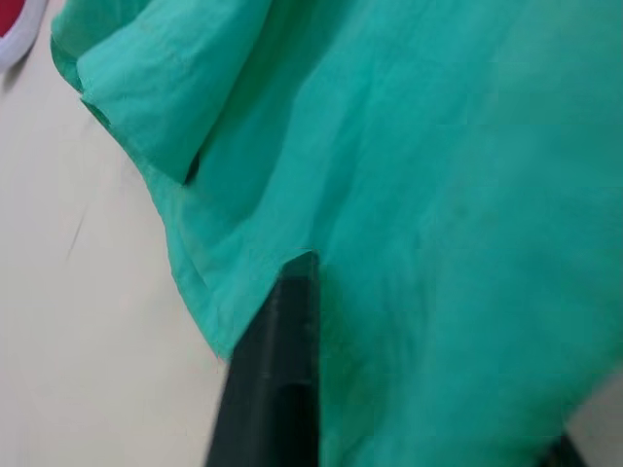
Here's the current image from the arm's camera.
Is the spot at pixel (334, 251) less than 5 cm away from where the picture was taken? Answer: No
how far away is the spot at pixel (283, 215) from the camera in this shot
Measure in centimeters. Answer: ~11.3 cm
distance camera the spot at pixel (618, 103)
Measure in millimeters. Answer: ~79 mm
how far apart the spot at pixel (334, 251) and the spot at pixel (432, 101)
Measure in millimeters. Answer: ~44 mm
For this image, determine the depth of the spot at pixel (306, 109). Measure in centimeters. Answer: ~11.5 cm
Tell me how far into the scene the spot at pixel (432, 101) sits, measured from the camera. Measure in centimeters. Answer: ~9.2 cm
